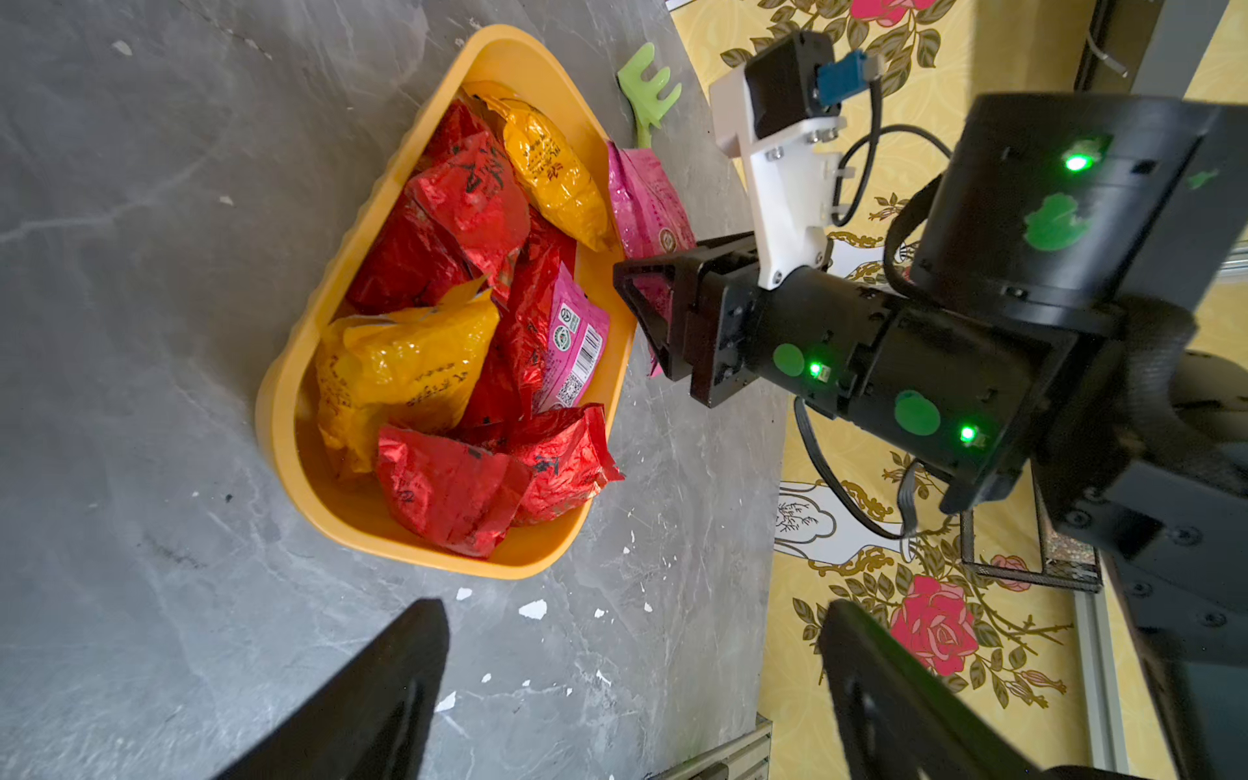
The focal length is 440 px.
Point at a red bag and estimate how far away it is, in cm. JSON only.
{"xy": [452, 489], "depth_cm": 16.3}
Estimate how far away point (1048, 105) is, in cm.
12.5
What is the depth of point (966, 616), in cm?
64.7
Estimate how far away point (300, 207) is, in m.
0.197
